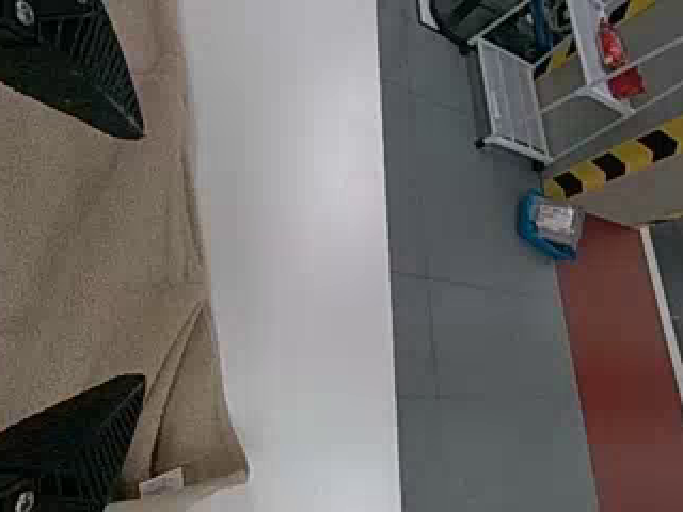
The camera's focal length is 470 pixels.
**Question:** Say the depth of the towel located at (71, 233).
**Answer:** 33.7 centimetres.

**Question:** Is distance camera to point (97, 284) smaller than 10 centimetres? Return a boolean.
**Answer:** False

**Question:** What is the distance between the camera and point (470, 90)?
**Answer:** 217.5 centimetres.

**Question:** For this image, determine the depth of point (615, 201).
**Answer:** 225.7 centimetres.

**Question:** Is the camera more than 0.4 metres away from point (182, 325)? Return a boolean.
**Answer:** False

